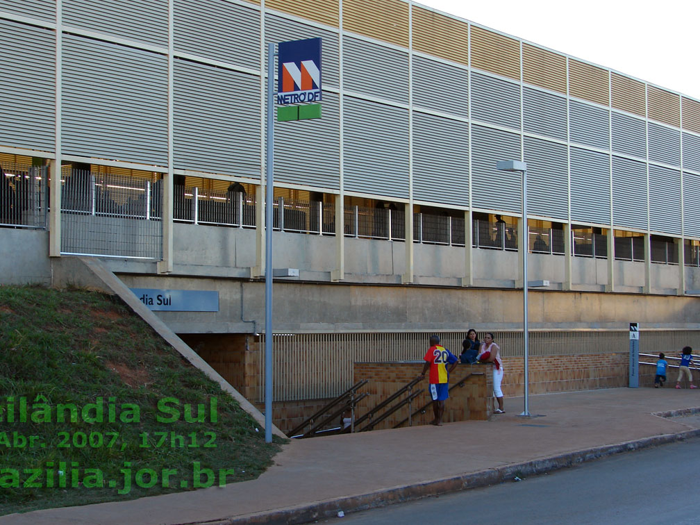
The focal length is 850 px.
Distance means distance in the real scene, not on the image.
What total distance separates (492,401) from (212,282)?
7719 millimetres

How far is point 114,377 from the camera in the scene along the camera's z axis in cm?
1332

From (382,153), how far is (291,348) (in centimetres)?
672

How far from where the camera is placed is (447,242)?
92.4 feet

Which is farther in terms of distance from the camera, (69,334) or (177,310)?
(177,310)

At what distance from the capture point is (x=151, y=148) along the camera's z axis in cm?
2030

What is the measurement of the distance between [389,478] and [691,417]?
12082mm

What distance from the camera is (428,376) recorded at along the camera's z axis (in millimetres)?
18033

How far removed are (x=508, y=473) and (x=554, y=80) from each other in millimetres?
22339

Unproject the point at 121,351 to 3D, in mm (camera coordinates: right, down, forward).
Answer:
(-3904, 1515, 14564)

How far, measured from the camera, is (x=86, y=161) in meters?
19.1

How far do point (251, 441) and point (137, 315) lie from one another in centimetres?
468

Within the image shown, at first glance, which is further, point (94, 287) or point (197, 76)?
point (197, 76)

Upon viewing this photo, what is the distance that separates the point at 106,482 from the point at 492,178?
68.5ft

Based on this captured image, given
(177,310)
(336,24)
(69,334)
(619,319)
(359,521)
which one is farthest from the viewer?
(619,319)

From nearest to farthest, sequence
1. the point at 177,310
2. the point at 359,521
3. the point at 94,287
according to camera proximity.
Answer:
the point at 359,521
the point at 94,287
the point at 177,310

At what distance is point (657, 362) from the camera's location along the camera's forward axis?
28837mm

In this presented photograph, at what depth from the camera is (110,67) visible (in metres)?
19.7

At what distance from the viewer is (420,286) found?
26.7m

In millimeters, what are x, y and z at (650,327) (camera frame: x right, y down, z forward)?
(12285, 2656, 35028)

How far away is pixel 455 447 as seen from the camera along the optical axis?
14018 mm

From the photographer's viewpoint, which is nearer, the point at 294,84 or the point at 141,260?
the point at 294,84

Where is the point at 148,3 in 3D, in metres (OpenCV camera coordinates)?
(-4.85, -6.24, 20.53)
